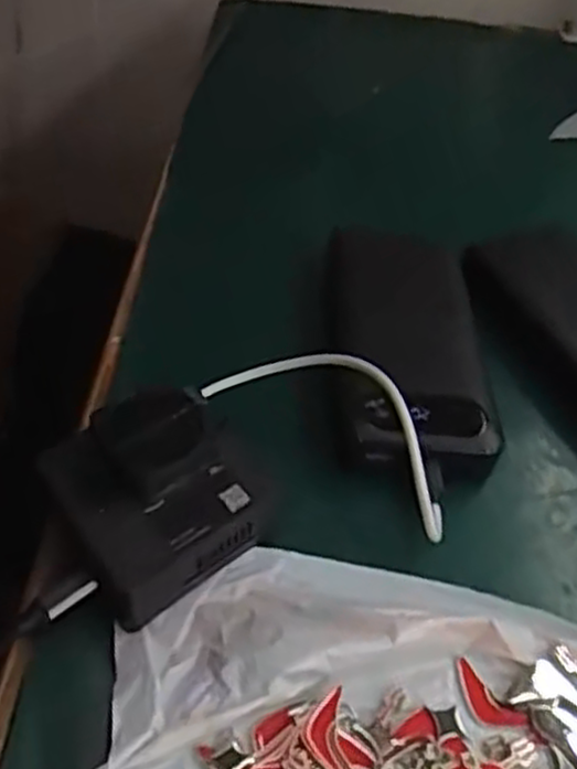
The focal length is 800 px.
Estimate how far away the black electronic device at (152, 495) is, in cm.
31.7
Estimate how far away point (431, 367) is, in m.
0.391
